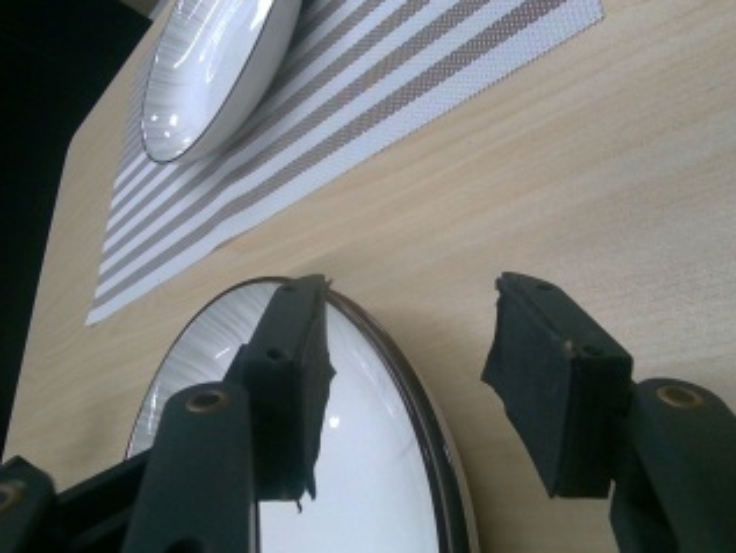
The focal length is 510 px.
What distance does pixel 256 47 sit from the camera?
258 millimetres

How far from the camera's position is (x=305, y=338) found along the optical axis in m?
0.082

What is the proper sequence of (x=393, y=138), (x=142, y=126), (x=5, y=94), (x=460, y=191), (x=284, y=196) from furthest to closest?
(x=5, y=94)
(x=142, y=126)
(x=284, y=196)
(x=393, y=138)
(x=460, y=191)

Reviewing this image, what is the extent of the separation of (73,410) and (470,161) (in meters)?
0.406

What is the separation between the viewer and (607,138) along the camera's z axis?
5.96 inches

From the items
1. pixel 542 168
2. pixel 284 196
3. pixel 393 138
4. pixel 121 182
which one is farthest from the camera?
pixel 121 182

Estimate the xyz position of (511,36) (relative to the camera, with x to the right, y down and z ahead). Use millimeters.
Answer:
(53, -89, 186)

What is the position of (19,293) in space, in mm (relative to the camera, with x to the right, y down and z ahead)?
(-883, 44, 1268)

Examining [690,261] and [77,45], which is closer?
[690,261]

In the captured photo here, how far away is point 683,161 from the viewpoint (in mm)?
135

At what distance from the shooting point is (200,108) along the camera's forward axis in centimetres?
37.2

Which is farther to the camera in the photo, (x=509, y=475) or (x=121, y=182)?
(x=121, y=182)

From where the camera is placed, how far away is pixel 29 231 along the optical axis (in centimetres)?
130.9

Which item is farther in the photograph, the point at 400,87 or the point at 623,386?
the point at 400,87

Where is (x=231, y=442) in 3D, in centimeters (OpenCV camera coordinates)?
(-1.7, 2.0, 6.2)

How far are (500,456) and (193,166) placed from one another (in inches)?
11.92

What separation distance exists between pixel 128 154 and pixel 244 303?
36.0cm

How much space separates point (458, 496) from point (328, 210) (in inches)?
6.00

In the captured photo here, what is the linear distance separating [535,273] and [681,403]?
0.094 meters

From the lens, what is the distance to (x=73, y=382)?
0.442 metres

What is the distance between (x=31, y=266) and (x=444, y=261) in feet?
4.712

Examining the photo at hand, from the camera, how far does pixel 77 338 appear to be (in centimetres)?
46.1

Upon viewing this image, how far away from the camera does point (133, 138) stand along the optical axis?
0.490m
